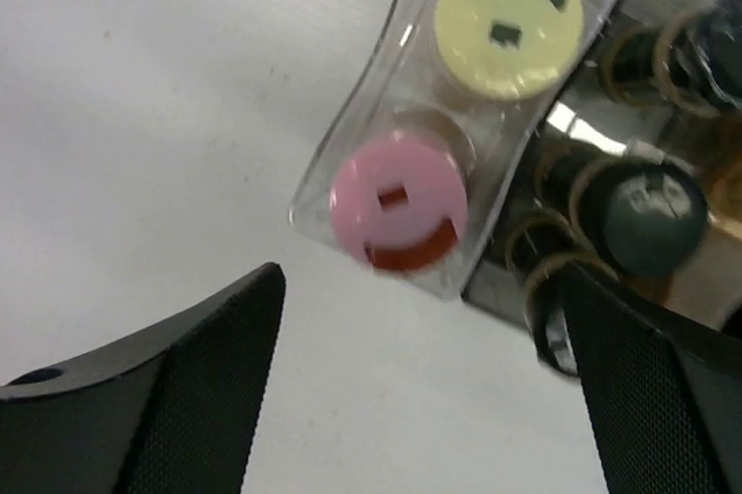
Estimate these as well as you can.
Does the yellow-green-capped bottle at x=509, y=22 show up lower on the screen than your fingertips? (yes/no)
no
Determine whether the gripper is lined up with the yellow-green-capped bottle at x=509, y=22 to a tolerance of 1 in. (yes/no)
no
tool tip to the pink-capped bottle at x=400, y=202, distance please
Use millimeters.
32
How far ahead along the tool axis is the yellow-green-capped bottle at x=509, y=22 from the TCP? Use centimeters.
6.4
